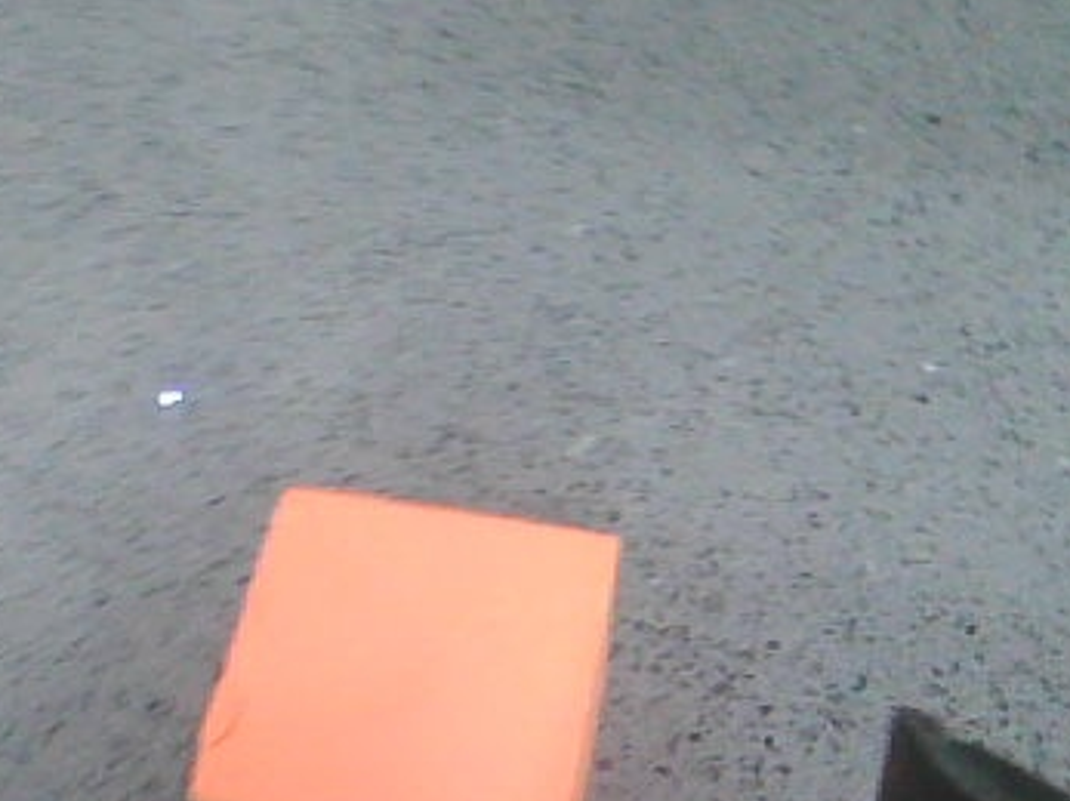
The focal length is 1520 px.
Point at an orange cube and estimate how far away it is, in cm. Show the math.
Location: (402, 716)
Edge pixels: (221, 683), (591, 749)
Apparent span = sqrt((591 - 221)**2 + (749 - 683)**2) = 376 px
True span ~ 6.2 cm
Distance = focal length * true span / apparent span = 1520 * 6.2 / 376 = 25.1 cm
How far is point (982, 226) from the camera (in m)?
0.35
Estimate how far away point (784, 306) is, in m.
0.34
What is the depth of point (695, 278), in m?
0.35
